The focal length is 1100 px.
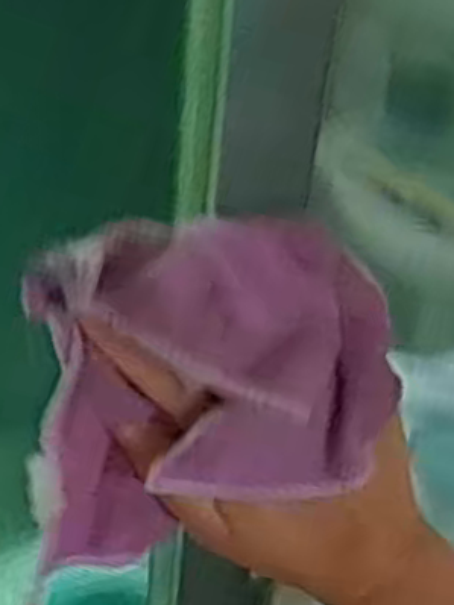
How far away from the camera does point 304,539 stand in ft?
1.31

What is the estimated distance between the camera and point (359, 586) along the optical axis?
1.328ft

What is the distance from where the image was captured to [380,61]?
1.96m

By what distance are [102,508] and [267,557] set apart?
6.4cm

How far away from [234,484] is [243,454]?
1.4cm

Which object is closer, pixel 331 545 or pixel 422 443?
pixel 331 545

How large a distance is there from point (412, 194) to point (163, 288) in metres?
1.54

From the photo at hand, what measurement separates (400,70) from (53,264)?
1715 mm

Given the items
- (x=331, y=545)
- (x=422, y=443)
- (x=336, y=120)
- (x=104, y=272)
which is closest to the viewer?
(x=104, y=272)

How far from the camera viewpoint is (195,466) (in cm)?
38.3

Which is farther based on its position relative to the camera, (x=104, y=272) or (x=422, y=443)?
(x=422, y=443)

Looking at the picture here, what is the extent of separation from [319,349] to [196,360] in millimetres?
41

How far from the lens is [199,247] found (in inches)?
13.46

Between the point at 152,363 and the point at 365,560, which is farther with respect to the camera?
the point at 365,560

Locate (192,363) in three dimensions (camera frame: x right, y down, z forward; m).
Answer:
(-0.011, 0.019, 0.346)

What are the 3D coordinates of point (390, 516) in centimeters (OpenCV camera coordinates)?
(6.1, 7.9, 40.6)

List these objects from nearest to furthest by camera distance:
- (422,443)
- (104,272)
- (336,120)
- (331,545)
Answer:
(104,272) < (331,545) < (422,443) < (336,120)

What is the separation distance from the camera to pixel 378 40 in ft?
6.50

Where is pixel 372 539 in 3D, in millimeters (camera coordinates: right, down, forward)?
(54, 88, 405)

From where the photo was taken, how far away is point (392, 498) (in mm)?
407

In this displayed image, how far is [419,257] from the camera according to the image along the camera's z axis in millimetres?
1822

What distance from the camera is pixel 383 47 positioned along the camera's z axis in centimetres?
197.3

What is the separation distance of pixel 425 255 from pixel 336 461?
1.46m
